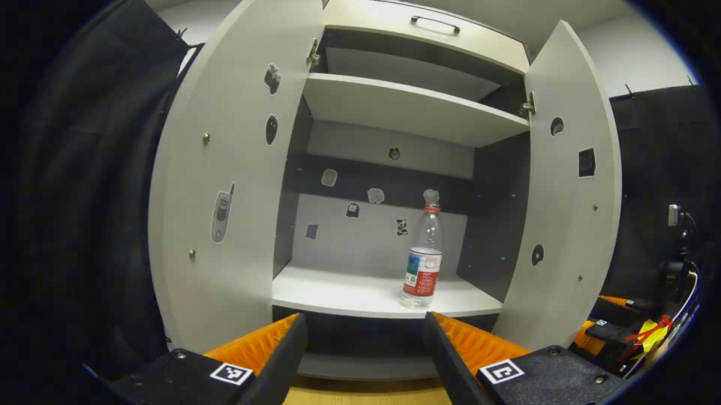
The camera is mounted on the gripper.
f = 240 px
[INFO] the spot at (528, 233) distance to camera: 0.381m
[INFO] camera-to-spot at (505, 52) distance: 0.401m
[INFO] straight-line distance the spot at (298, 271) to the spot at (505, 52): 0.812m
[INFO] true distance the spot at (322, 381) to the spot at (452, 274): 0.516m
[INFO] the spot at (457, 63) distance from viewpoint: 0.466m
